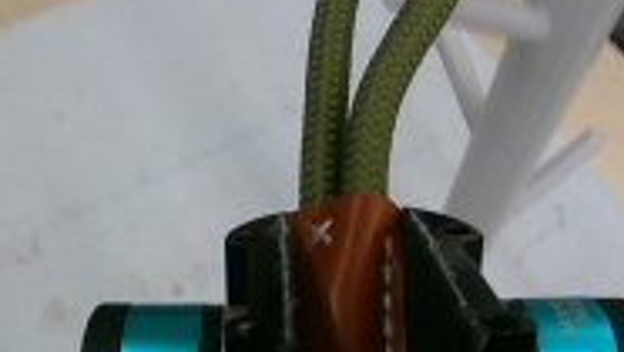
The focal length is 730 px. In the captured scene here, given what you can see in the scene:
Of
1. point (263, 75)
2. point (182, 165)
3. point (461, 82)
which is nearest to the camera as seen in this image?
point (461, 82)

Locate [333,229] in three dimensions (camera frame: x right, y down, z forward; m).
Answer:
(0.003, 0.007, 0.093)

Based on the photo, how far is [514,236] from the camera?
0.351 m

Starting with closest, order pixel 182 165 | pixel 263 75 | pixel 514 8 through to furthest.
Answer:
pixel 514 8, pixel 182 165, pixel 263 75

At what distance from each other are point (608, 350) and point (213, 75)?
1.118ft

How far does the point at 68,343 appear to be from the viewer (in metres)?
0.310

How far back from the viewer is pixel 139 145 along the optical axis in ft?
1.216

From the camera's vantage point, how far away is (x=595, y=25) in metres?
0.160

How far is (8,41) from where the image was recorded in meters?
0.407

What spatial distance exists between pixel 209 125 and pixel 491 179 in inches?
7.85

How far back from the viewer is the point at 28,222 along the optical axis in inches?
13.50

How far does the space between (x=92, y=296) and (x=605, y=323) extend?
0.280 meters

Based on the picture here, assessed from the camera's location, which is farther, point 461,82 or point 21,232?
point 21,232

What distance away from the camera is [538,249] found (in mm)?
347

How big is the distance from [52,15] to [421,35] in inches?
14.24

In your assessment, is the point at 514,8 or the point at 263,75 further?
the point at 263,75

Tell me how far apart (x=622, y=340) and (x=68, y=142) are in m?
0.335

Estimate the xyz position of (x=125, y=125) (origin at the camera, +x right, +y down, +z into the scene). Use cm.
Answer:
(-9.7, -2.6, 37.7)

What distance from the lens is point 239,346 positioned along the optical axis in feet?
0.247

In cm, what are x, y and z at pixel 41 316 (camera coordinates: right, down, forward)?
(-12.1, 6.3, 31.6)

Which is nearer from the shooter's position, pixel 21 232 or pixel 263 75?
pixel 21 232

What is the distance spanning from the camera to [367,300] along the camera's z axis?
0.091 meters

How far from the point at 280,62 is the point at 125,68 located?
8.4cm
